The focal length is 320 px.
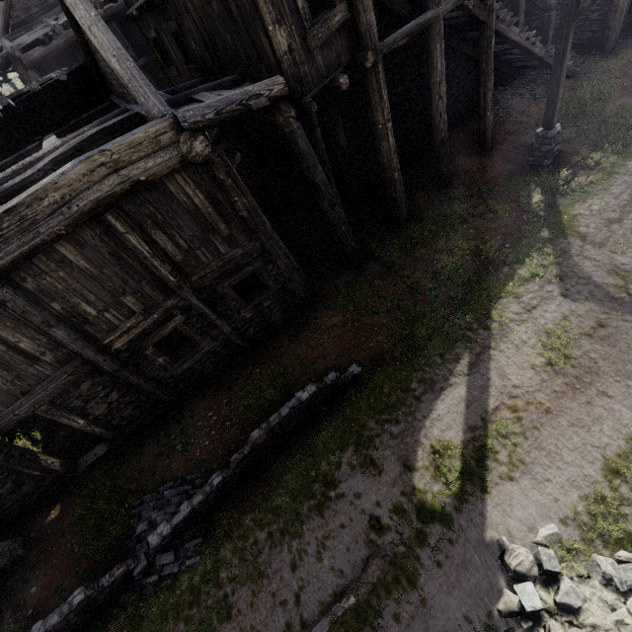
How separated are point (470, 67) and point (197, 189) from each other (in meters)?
12.9

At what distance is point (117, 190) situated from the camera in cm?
600

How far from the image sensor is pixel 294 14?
21.9ft

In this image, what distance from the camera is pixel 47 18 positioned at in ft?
52.7

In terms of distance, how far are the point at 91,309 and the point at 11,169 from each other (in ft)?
16.9

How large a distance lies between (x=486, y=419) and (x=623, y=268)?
520cm

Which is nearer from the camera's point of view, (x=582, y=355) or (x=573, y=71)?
(x=582, y=355)

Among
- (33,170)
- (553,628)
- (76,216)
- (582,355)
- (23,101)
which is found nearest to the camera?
(553,628)

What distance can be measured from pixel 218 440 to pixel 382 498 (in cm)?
421

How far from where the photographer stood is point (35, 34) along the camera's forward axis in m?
15.3

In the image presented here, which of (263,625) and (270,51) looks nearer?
(263,625)

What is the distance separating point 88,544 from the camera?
23.7ft

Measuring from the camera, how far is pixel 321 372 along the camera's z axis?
27.6ft

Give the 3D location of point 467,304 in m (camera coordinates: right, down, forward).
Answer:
(3.98, -0.30, 8.30)

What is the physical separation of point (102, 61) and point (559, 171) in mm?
14069

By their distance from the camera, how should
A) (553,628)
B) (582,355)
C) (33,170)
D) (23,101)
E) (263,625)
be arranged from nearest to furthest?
(553,628)
(263,625)
(582,355)
(33,170)
(23,101)

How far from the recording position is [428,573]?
5.14 meters

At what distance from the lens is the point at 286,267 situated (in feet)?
29.2

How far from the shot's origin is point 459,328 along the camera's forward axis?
7844 mm

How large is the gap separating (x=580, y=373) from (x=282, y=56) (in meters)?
9.10

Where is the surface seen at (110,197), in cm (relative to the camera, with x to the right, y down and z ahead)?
(-390, -226, 599)

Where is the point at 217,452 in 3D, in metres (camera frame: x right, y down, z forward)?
(-2.42, 3.37, 7.79)

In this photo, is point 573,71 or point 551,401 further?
point 573,71
